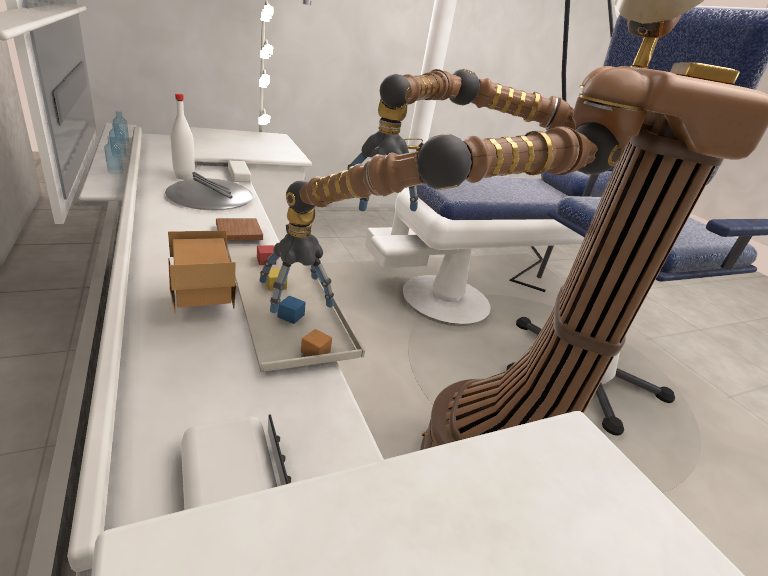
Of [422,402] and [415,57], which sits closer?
[422,402]

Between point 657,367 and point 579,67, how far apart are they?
340.1cm

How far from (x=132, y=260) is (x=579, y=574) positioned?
4.910 ft

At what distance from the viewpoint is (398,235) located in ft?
9.318

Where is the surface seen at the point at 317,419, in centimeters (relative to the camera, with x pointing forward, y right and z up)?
(103.3, -15.4, -30.5)

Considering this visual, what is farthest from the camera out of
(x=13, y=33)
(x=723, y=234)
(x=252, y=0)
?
(x=252, y=0)

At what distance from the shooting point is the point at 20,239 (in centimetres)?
299.7

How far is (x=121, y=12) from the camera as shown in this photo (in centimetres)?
305.6

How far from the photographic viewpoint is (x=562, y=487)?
2.213 ft

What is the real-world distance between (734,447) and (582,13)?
4116 mm

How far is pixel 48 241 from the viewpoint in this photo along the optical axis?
3.033m

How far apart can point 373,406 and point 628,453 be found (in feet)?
4.237

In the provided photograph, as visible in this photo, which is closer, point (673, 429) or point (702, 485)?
point (702, 485)

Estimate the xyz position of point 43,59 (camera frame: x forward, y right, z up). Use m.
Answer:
(1.675, -1.281, 0.860)

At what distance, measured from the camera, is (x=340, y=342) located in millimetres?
1275

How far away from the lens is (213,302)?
4.072 feet

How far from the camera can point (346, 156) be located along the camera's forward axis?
4.233 meters

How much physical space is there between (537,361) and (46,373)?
7.076ft

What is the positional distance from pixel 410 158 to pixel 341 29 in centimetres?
334.1

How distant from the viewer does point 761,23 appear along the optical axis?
4.783 ft

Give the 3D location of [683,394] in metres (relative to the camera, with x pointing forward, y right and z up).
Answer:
(2.719, 1.829, -0.650)

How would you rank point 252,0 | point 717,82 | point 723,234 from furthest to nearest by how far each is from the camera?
point 252,0 > point 723,234 > point 717,82

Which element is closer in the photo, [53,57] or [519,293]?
[53,57]
